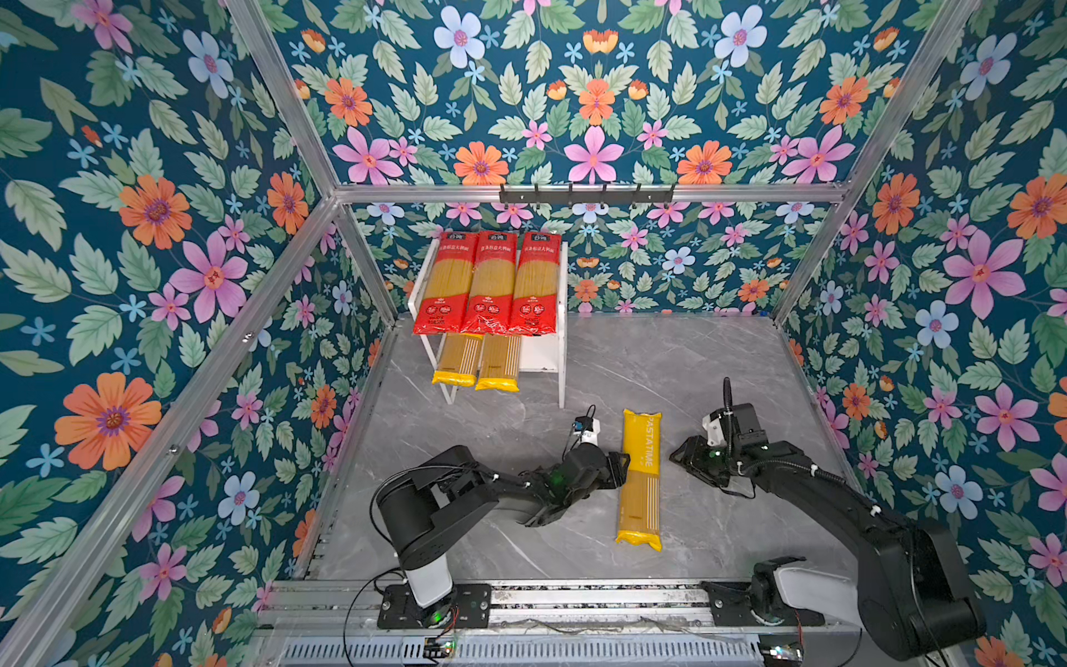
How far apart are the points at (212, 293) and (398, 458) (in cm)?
48.7
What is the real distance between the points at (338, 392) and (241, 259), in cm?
40.3
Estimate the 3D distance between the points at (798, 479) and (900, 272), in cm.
55.3
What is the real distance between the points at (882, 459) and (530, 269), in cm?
86.3
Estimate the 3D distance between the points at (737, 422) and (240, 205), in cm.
94.7
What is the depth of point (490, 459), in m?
0.949
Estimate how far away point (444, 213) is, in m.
1.009
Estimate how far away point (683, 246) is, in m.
1.091
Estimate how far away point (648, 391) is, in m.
1.064
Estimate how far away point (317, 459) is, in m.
0.938
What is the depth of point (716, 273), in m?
1.159
